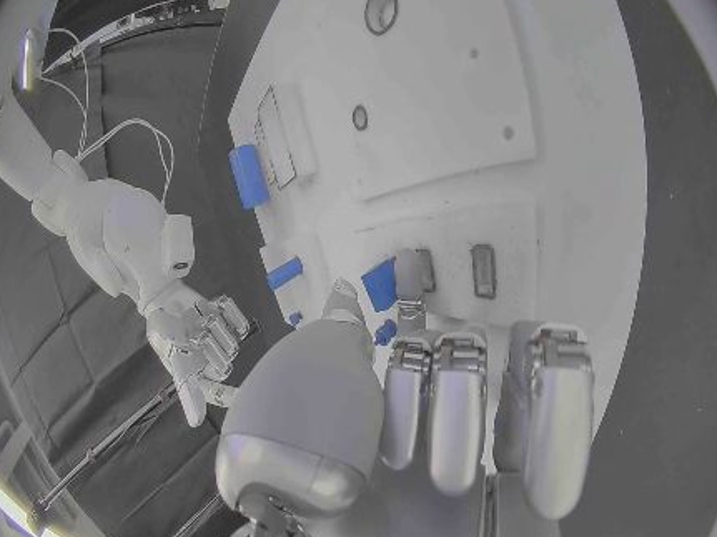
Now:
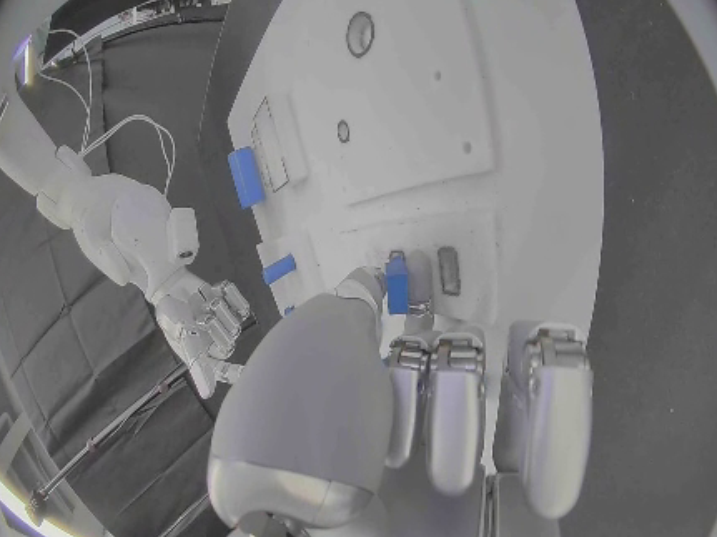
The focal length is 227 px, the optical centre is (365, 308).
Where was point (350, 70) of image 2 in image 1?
[368, 50]
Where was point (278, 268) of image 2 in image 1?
[284, 272]
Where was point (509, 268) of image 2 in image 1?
[550, 267]
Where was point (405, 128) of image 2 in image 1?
[434, 112]
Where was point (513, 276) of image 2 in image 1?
[553, 276]
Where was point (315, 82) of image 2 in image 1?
[327, 67]
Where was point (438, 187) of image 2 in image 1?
[470, 177]
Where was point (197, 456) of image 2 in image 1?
[199, 465]
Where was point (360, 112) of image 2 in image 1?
[380, 95]
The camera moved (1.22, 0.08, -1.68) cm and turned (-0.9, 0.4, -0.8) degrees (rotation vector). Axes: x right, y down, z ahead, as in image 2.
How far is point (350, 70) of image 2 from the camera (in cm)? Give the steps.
In image 1: (368, 50)
Lens distortion: too large to triangulate
Estimated depth: about 11.2 cm
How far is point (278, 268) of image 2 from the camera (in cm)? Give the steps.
In image 1: (284, 272)
Lens distortion: small
Without the rotation = (284, 272) rotated by (0.9, -0.4, 0.8) degrees = (283, 267)
Disparity in x = 283 - 278 = 5 px, too small to triangulate
Estimated depth: about 26.3 cm
